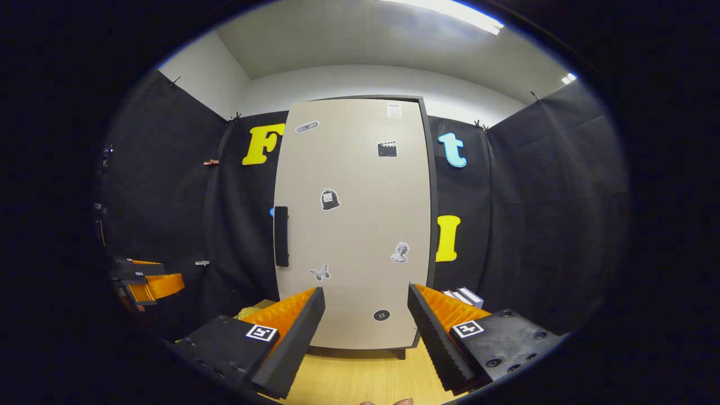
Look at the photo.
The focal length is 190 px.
[request] depth of the spot at [306, 204]
[reply] about 14.9in
[request] what is distance between the spot at [326, 165] and the spot at [306, 204]
[reply] about 4.2in
[request] Which one's nearer, the spot at [212, 216] or the spot at [394, 340]?
[reply] the spot at [394, 340]
[request] For this image, determine the depth of the spot at [306, 213].
[reply] about 14.8in
[request] Depth of the spot at [496, 272] from the viewer?
[reply] about 30.3in
[request] Judging by depth only, is the spot at [326, 165] nearer to the viewer than the spot at [252, 108]? Yes or no?
[reply] yes
[request] what's the real distance the spot at [306, 213] to the spot at [252, 108]
[reply] about 50.7in
